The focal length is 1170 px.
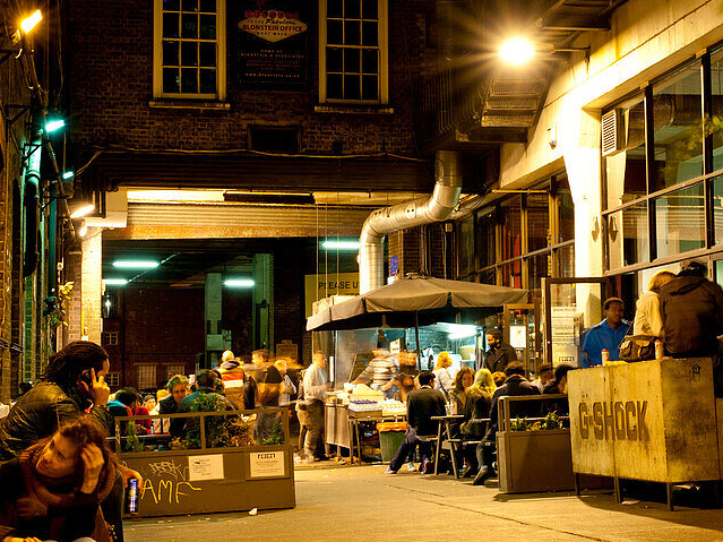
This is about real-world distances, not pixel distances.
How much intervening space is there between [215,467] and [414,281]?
747 centimetres

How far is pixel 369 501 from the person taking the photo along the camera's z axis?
38.1 feet

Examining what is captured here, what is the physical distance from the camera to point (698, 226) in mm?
14537

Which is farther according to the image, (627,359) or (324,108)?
(324,108)

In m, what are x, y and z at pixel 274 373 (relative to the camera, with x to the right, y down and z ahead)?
(-1.53, 1.81, 20.62)

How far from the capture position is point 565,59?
1768cm

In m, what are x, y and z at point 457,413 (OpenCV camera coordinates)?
(1.25, 1.85, 15.16)

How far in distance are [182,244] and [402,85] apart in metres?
15.0

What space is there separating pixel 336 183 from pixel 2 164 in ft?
37.0

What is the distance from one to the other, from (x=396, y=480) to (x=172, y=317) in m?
33.3

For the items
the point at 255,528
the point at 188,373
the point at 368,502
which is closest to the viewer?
the point at 255,528

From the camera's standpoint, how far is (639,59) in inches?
600

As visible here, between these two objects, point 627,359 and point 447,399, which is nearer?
point 627,359

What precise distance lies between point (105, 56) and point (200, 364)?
2495 centimetres

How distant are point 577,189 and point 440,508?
8.05 m

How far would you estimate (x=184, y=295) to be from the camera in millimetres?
47055

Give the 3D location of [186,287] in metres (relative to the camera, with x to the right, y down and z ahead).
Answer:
(-7.01, 0.68, 46.84)

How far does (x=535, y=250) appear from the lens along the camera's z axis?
20.4 metres

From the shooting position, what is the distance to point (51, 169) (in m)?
17.0

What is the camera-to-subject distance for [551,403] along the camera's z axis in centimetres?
1298

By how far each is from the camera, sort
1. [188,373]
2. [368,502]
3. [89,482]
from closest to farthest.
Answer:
[89,482]
[368,502]
[188,373]

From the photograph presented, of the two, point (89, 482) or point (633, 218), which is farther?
point (633, 218)

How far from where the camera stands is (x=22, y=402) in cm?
674
